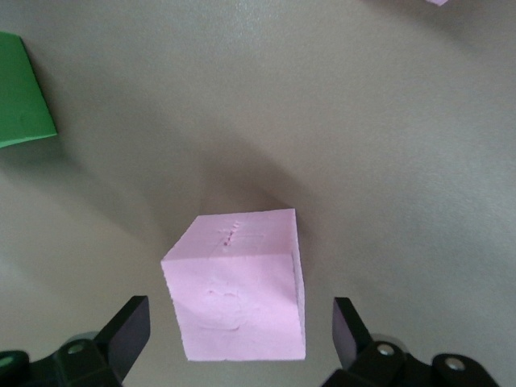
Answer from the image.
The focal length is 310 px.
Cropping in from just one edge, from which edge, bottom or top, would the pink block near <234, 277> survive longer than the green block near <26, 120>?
Top.
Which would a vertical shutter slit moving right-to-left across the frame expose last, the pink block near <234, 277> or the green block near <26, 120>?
The green block.
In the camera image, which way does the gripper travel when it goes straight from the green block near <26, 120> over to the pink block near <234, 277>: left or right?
Right.
